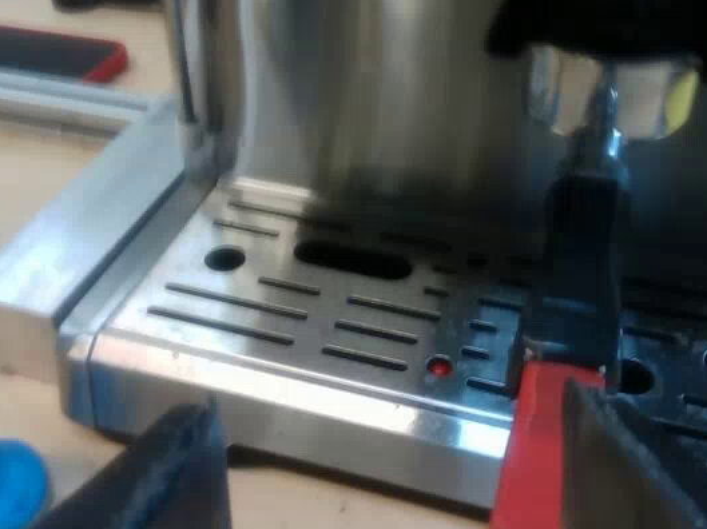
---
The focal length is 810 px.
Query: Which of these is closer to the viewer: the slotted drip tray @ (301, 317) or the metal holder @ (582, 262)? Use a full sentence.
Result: Of the metal holder @ (582, 262) and the slotted drip tray @ (301, 317), the one nearer the lens is the metal holder.
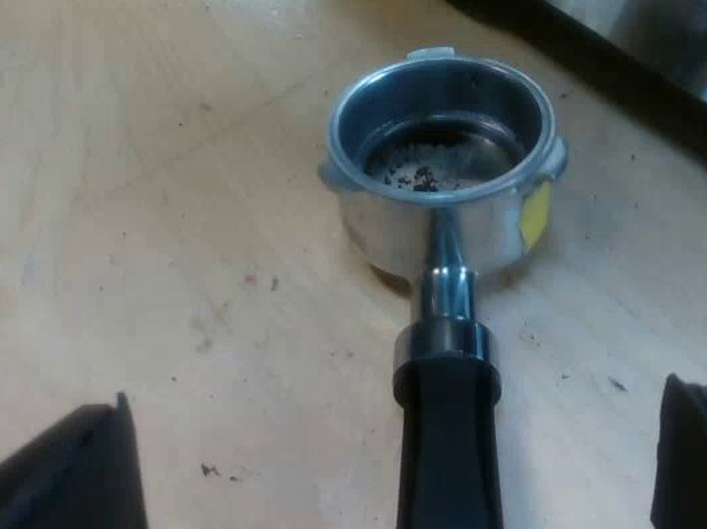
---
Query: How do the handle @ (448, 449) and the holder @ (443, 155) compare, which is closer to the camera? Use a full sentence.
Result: Between the handle @ (448, 449) and the holder @ (443, 155), the one closer to the camera is the handle.
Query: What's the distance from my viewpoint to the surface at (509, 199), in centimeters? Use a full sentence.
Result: The camera sees the surface at (509, 199) at a depth of 19.6 cm.
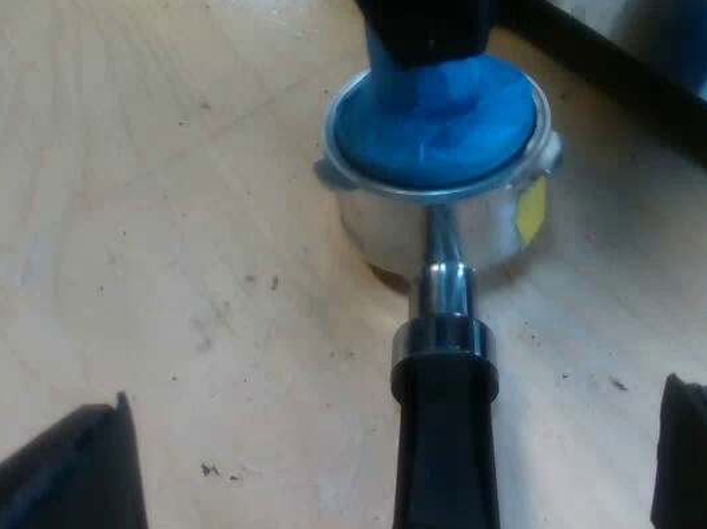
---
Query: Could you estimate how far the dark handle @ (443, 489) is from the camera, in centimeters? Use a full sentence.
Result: In this image, the depth of the dark handle @ (443, 489) is roughly 16.7 cm.
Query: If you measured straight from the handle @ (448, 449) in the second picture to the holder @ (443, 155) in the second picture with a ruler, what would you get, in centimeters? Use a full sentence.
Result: In the real scene, the handle @ (448, 449) in the second picture and the holder @ (443, 155) in the second picture are separated by 9.5 cm, point to point.
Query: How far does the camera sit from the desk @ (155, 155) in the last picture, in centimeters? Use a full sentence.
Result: Measured from the camera, the desk @ (155, 155) in the last picture is 26.6 cm away.
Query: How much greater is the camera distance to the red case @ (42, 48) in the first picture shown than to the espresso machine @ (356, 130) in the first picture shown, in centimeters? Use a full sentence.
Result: The depth of the red case @ (42, 48) in the first picture shown exceeds that of the espresso machine @ (356, 130) in the first picture shown by 24.7 cm.
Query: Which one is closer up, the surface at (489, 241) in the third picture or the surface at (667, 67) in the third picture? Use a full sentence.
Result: From the camera's viewpoint, the closer of the surface at (489, 241) in the third picture and the surface at (667, 67) in the third picture is the surface at (489, 241) in the third picture.
